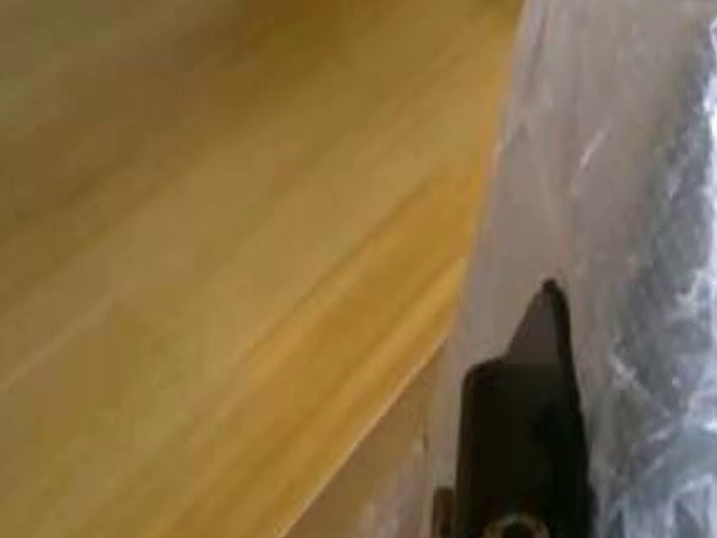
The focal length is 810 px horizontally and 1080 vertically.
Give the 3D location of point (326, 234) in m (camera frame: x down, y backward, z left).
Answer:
(-0.013, -0.447, 0.015)

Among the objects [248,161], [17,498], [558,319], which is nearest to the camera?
[558,319]

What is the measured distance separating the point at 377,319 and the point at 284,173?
0.289 feet

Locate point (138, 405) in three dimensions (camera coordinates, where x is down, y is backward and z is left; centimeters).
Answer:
(4.7, -38.7, 9.6)

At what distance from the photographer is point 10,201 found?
0.437 metres

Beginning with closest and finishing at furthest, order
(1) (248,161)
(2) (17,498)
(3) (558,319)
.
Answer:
(3) (558,319) → (2) (17,498) → (1) (248,161)

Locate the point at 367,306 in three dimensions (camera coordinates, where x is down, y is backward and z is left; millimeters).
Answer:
(15, -427, -6)

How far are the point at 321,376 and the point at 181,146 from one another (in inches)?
5.22

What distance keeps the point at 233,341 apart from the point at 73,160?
0.385 ft

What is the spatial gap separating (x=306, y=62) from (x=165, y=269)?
0.145 m

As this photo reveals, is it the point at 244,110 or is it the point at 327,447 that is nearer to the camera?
the point at 327,447

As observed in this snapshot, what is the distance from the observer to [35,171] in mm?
448

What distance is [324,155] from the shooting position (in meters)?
0.478

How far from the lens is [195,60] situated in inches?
19.79

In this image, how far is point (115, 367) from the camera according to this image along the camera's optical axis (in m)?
0.396

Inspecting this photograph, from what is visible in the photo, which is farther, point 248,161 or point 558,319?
point 248,161

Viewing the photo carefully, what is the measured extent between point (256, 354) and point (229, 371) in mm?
14

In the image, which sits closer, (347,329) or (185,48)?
(347,329)

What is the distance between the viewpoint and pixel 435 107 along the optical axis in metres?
0.508

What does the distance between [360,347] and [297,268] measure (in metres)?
0.048

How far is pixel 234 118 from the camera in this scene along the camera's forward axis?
482 mm

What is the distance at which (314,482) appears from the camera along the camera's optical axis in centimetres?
37.4

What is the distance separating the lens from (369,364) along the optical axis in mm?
409
